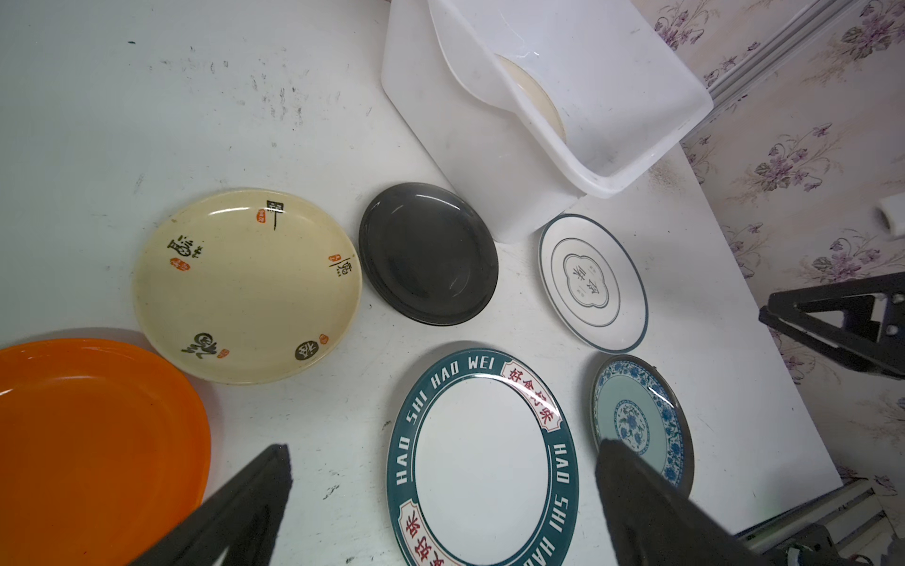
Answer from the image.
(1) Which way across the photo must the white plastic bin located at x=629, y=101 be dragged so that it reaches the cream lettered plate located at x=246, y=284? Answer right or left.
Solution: left
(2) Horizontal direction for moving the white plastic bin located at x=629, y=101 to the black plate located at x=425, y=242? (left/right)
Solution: left
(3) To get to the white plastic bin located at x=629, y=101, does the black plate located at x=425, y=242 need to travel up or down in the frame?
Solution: up
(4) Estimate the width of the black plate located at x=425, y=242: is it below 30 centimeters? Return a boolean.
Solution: true
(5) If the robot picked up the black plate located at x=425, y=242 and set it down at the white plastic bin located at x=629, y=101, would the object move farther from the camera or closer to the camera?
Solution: farther
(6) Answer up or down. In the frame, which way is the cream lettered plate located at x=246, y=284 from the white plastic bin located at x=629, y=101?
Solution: down
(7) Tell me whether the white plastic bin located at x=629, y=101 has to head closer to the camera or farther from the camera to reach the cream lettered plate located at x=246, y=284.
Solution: closer
